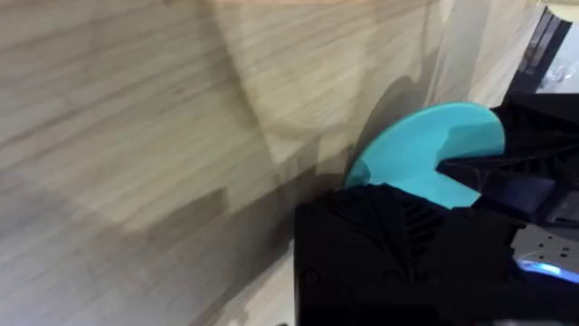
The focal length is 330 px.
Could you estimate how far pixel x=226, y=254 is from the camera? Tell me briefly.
About 13.1 centimetres.
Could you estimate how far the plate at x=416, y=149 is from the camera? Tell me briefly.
About 20.3 centimetres.
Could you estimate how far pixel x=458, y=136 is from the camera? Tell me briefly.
About 20.7 centimetres.
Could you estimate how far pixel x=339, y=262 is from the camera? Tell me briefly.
About 13.4 centimetres.
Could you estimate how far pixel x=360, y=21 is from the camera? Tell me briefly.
About 13.6 centimetres.
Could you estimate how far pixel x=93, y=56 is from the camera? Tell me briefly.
About 6.4 centimetres.
